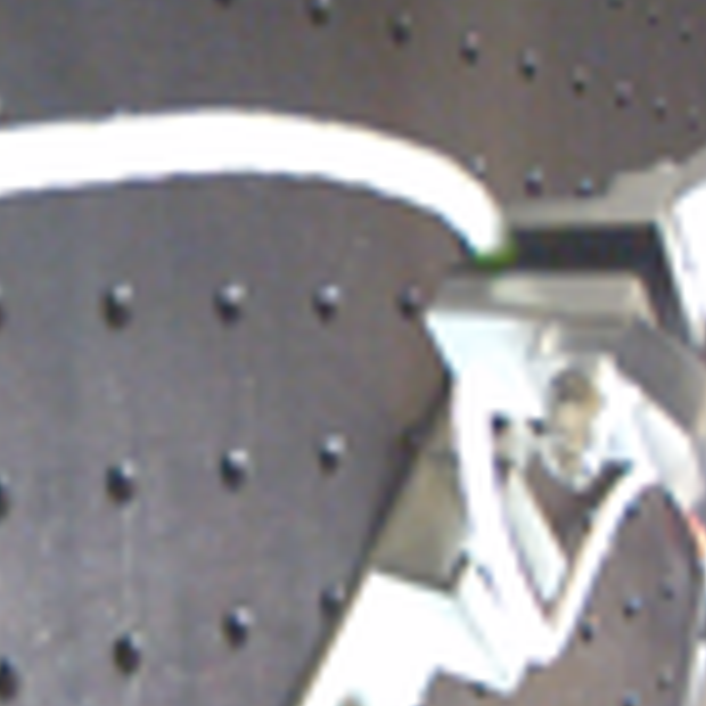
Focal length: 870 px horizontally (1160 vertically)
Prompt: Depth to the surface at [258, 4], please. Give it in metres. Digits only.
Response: 0.18

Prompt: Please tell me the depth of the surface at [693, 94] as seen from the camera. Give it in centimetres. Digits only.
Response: 31

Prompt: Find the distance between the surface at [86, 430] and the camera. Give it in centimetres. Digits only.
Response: 15

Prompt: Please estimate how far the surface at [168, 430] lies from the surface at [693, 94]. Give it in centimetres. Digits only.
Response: 23

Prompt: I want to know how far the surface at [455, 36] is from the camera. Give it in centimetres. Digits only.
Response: 22

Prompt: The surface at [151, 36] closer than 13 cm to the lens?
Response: no

